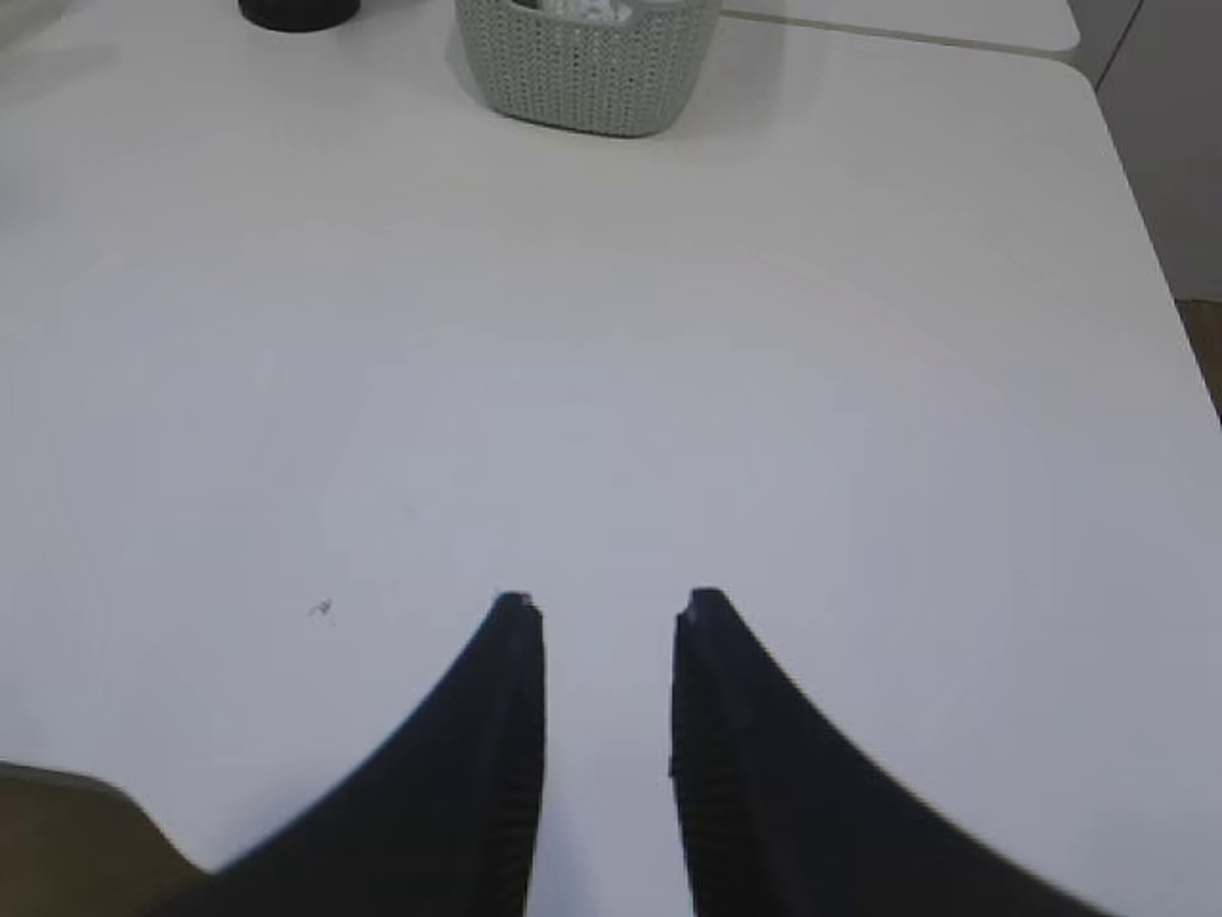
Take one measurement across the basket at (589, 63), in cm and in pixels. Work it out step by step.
True size ≈ 13.5 cm
Opposite edges: (470, 69), (699, 69)
Apparent size = 699 - 470 = 229 px
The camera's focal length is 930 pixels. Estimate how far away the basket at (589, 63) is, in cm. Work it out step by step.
Distance from the camera = focal length * true size / apparent size = 930 * 13.5 / 229 = 54.8 cm
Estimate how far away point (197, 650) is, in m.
0.346
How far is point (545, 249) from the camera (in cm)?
50.0
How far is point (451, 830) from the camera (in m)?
0.069
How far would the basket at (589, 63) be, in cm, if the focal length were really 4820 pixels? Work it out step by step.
Distance from the camera = focal length * true size / apparent size = 4820 * 13.5 / 229 = 284.1 cm
